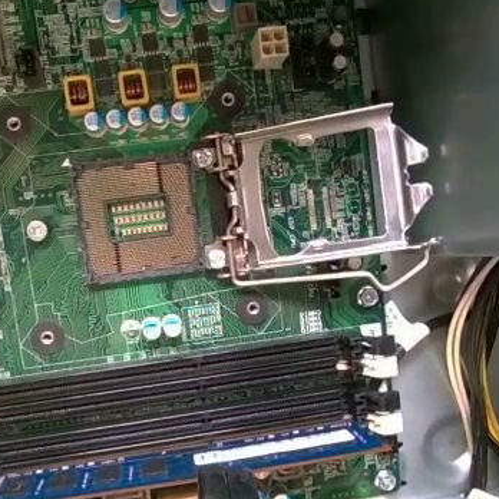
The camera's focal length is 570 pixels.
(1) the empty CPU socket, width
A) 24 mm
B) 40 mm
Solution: B)
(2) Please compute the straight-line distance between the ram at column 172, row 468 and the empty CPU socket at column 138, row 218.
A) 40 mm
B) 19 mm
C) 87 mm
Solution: C)
